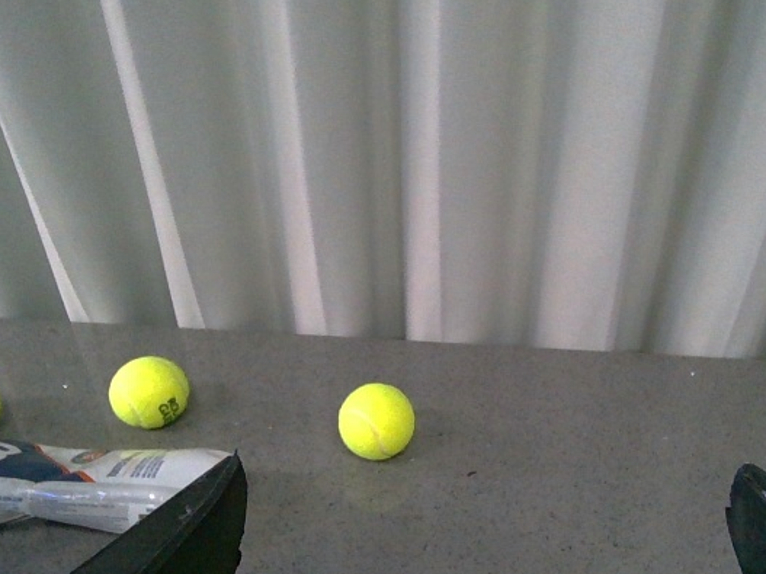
(1) Is the can at pixel x=83, y=478 less than 20 cm from where the fingers end? Return JSON.
Solution: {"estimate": false}
